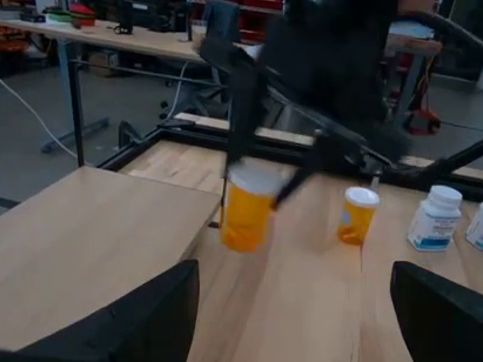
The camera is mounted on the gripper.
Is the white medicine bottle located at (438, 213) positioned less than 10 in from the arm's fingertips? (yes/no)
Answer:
No.
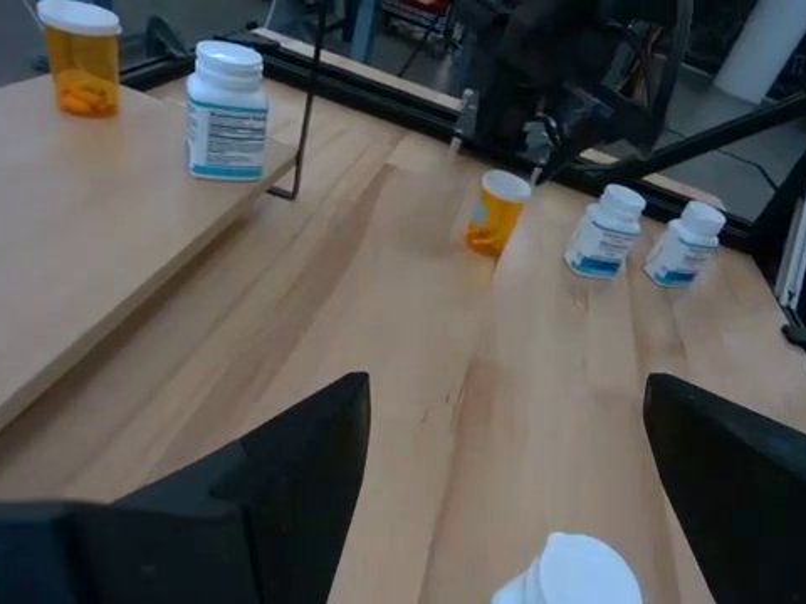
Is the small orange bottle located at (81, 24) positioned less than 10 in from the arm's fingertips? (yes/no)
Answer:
No.
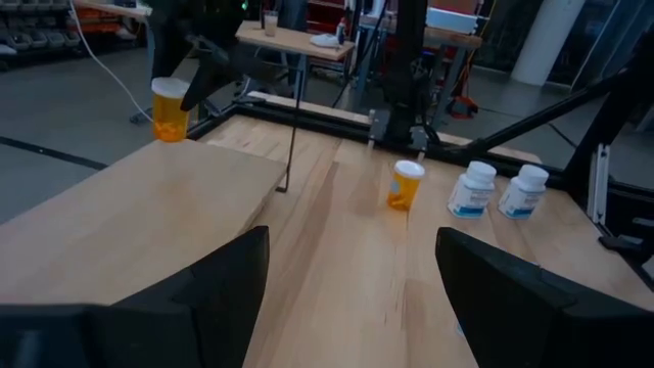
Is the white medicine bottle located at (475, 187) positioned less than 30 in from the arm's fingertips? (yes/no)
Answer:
Yes.
